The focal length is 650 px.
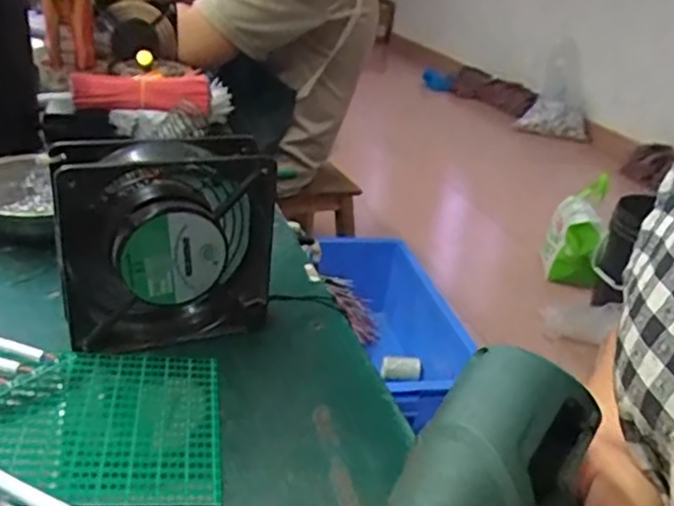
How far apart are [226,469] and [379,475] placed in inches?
2.93

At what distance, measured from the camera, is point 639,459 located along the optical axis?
223 millimetres

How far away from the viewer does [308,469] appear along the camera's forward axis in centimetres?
32.4

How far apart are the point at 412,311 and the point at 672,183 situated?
1098mm

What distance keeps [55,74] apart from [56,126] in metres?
0.169

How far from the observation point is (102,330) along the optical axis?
1.248 feet

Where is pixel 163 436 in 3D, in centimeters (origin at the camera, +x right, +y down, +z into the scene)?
(-8.7, 9.2, 32.7)

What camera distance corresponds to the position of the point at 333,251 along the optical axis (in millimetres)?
1307

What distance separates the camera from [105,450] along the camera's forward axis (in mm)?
314

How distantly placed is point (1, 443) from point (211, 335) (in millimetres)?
139

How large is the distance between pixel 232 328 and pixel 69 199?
5.18 inches

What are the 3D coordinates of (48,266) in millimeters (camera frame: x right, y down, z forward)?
(-208, 10, 472)

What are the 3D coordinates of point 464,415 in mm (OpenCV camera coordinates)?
(36, 46, 185)

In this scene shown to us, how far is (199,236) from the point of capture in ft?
1.232

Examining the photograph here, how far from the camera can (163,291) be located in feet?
1.255

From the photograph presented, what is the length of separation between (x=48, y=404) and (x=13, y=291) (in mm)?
139

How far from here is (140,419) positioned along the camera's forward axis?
0.335m

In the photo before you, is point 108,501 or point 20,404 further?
point 20,404

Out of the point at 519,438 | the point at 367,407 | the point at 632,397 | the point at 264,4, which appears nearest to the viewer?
the point at 519,438

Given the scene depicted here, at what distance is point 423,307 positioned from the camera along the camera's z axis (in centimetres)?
135.3

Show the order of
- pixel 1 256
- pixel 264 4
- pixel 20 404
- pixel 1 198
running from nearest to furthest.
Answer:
pixel 20 404
pixel 1 256
pixel 1 198
pixel 264 4

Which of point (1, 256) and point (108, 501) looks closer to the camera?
point (108, 501)

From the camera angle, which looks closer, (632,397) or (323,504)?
(632,397)
